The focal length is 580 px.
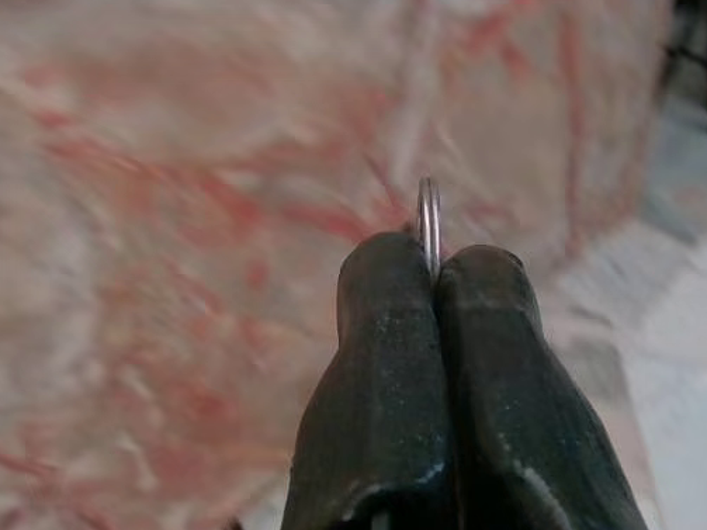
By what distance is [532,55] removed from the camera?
510 millimetres

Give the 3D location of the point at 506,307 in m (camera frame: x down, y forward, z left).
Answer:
(0.006, 0.075, -0.020)

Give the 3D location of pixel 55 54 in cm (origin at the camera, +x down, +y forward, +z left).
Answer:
(-11.1, 30.6, 15.6)

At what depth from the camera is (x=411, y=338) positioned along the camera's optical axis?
6.8 cm

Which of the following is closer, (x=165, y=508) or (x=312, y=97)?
(x=312, y=97)

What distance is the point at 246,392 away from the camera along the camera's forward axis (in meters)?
0.522

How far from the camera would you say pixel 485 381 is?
0.062m

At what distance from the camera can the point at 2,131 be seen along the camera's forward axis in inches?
12.25

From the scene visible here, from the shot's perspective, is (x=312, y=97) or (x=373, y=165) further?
(x=373, y=165)

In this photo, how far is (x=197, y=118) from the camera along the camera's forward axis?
0.367 m

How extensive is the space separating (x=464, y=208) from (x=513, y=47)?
6.30 inches

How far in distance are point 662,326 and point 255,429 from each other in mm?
728

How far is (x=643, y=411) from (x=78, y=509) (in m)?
0.764

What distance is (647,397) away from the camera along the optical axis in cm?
86.8

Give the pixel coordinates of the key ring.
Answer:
[429, 220]

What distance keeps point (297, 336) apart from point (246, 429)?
105mm

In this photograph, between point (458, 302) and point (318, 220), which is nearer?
point (458, 302)

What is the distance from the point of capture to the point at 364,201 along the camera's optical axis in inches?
19.10
